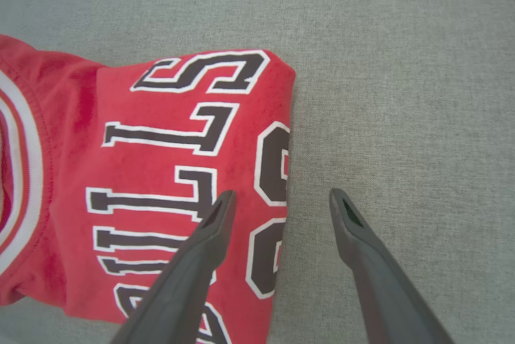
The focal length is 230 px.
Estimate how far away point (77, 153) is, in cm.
12.6
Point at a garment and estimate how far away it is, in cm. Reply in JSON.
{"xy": [130, 140], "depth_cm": 11.4}
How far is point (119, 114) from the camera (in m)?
0.120
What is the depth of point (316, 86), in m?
0.150
